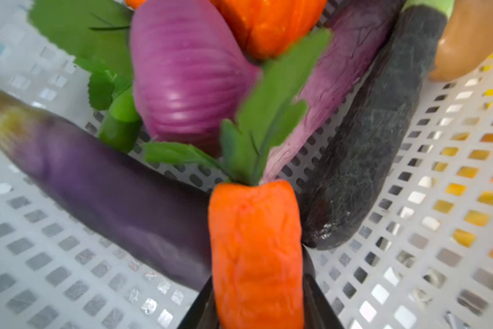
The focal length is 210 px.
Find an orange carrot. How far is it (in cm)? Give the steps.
Position in the image: (266, 258)
Edge pixels: (212, 275), (302, 270)
Size in pixels = sqrt((302 - 212)^2 + (275 - 270)^2) = 90 px
Actual size ≈ 3.0 cm
Depth = focal length * actual size / size in pixels = 210 * 3.0 / 90 = 7.0 cm
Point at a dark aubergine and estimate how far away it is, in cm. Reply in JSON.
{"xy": [146, 210], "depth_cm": 10.6}
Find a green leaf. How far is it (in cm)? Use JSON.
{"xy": [102, 79], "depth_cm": 12.8}
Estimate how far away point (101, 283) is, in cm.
10.3
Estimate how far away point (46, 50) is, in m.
0.118
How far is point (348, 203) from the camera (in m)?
0.118
